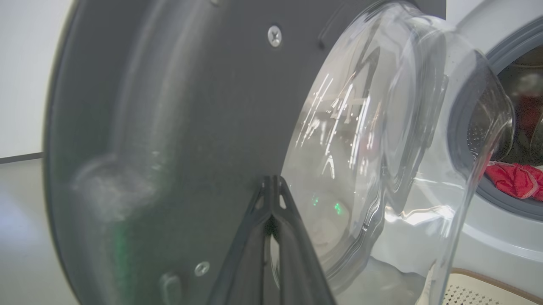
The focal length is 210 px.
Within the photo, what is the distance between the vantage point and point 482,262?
0.386 m

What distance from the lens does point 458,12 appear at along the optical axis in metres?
0.274

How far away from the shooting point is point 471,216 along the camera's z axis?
0.383 m

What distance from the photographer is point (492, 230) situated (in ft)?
1.208

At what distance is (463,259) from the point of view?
1.345 feet

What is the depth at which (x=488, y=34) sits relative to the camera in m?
0.271

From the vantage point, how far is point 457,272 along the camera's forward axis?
0.406m

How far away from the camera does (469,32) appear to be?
0.925 ft
